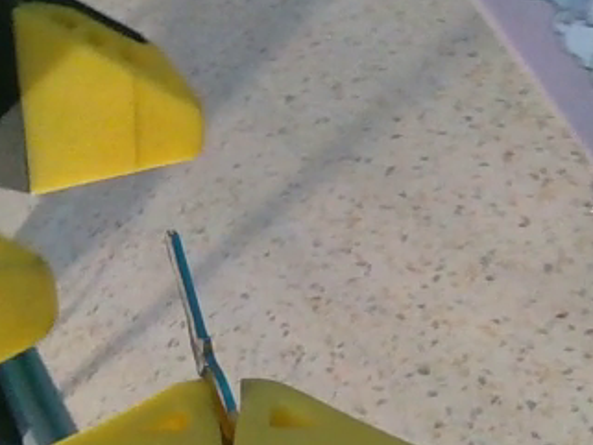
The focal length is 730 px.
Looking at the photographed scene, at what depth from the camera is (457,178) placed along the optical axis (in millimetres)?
266

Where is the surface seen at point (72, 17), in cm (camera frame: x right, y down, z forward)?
(-6.3, -5.8, 19.5)

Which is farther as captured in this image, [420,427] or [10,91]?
[420,427]

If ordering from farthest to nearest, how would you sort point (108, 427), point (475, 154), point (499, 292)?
point (475, 154) → point (499, 292) → point (108, 427)

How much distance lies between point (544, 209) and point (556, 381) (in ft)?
0.176

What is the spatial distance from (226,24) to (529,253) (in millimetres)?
217

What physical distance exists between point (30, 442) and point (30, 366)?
1.70 inches

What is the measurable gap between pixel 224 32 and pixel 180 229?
112mm

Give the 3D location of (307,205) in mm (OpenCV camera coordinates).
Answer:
(4, -8, 308)

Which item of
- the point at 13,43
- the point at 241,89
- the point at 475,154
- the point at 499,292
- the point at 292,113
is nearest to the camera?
the point at 13,43

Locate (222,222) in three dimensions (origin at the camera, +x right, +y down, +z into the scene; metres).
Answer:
(-0.035, 0.000, 0.339)

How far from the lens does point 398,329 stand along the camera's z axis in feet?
0.864

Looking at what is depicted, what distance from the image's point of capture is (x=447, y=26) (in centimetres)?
28.9

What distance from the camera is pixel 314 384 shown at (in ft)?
0.914

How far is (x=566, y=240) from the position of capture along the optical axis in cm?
23.5

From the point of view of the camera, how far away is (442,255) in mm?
261

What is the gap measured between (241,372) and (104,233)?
139mm

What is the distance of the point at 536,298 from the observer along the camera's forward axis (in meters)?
0.236

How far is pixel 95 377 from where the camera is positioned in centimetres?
36.3

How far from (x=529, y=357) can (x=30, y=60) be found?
0.172 metres

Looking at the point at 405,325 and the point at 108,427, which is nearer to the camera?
the point at 108,427

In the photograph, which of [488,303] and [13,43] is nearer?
[13,43]

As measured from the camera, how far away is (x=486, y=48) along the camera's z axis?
10.81 inches
